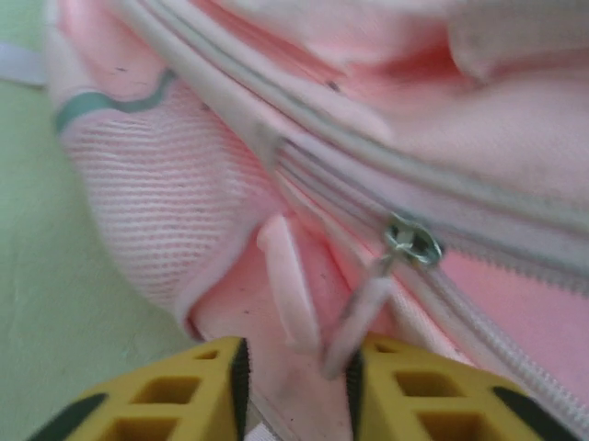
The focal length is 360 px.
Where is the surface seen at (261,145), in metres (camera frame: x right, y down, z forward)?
(-0.007, -0.019, 0.092)

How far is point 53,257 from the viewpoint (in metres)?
0.176

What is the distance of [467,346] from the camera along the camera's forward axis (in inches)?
3.07

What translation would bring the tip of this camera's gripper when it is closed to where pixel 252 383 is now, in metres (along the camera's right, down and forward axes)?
(-0.012, 0.010, 0.005)

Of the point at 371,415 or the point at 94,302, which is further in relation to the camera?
the point at 94,302

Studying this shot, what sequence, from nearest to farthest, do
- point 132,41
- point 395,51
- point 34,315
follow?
1. point 395,51
2. point 132,41
3. point 34,315

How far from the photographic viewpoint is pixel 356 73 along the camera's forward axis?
0.335 ft

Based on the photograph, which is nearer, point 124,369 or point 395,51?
point 395,51

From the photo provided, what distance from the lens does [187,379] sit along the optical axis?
2.80 inches

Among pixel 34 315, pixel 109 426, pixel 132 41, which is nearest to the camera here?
pixel 109 426

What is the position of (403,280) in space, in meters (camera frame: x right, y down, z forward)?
(0.025, 0.013, 0.079)

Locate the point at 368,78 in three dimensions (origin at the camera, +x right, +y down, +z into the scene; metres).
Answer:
(0.022, -0.041, 0.103)

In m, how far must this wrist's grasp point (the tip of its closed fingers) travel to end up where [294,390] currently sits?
0.011

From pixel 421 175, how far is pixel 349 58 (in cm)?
4.4

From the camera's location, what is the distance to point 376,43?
10.0 centimetres

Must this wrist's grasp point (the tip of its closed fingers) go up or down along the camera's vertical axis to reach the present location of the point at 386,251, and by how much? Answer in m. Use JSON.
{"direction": "up", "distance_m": 0.028}

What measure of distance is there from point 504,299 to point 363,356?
4.4 cm

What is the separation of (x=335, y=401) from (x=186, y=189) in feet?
0.236

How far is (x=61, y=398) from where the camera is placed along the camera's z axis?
0.514 ft

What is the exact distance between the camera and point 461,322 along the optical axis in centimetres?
7.8

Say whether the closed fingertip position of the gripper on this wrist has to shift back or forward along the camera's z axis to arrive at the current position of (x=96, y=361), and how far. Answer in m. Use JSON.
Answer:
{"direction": "forward", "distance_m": 0.073}

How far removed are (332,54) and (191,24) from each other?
41 millimetres

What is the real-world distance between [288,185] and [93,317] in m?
0.137

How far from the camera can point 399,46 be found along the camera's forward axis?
0.329 feet

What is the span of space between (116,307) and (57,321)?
1.01 inches

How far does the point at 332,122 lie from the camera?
0.085m

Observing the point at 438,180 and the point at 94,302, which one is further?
the point at 94,302
